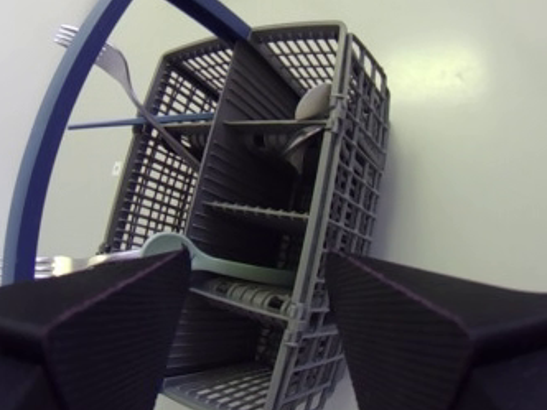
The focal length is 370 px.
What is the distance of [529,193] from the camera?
219mm

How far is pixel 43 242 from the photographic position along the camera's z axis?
0.50 meters

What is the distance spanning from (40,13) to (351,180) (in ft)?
2.31

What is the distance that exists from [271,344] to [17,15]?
27.47 inches

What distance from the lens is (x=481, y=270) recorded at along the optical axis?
0.23 meters

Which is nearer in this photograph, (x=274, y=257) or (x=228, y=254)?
(x=228, y=254)

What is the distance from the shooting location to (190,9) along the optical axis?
0.18 m

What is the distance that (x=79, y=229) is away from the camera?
1.481ft

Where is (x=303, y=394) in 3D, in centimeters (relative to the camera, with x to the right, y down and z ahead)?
(1.7, 10.1, 18.0)

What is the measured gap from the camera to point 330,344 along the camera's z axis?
0.637 feet

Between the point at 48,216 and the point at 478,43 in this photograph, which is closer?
the point at 478,43

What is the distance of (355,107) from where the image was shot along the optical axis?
0.19 meters

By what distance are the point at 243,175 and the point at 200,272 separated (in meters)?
0.07

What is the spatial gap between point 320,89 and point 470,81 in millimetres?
149

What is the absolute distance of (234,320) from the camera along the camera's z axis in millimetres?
247

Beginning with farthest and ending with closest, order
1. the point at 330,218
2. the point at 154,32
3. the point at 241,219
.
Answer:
the point at 154,32 > the point at 241,219 > the point at 330,218

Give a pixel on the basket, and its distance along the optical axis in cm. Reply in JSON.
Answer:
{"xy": [257, 376], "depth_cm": 23.1}

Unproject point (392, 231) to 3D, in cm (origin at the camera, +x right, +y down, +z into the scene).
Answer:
(8.7, 2.1, 26.4)
